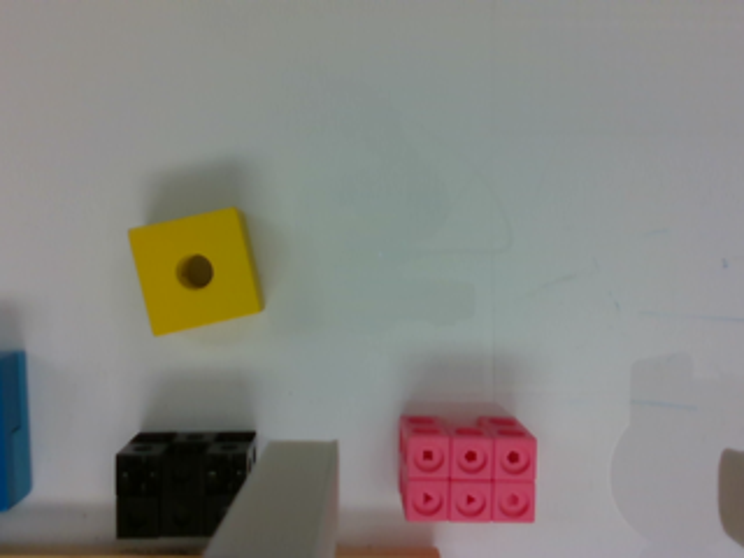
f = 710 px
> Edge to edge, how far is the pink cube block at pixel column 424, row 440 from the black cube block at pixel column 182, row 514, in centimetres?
8.9
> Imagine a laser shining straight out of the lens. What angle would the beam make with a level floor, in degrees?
86
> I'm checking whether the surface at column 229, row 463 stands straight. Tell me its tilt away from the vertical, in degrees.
86
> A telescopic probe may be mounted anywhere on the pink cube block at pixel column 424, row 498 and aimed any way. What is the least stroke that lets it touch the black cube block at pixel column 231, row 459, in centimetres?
6.9
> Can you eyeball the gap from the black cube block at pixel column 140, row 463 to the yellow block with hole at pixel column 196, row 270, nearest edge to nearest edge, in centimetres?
5.1
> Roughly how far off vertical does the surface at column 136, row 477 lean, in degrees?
85
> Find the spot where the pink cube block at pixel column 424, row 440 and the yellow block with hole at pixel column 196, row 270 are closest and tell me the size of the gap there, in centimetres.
8.5
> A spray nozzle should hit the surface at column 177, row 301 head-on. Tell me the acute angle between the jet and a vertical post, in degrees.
3
